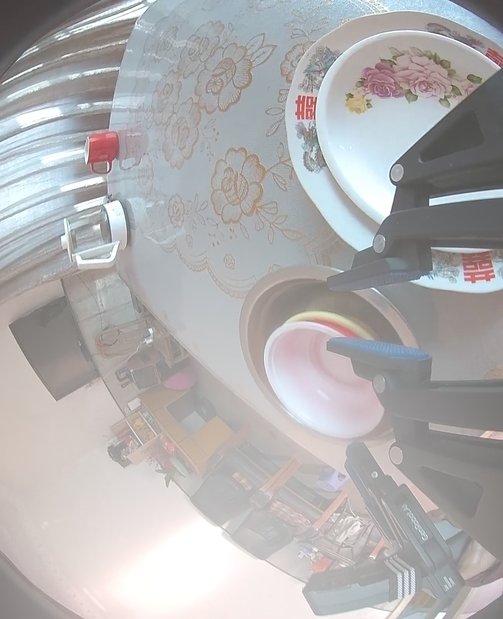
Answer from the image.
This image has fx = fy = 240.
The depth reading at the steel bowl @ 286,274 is 0.17 m.
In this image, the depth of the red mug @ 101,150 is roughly 0.37 m.
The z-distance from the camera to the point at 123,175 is 0.42 m.
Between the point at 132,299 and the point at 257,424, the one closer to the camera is the point at 132,299.
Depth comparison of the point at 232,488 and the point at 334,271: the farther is the point at 232,488.
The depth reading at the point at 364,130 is 0.12 m.
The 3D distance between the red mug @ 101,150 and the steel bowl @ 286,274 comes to 0.61 m.
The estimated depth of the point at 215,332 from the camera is 0.38 m.
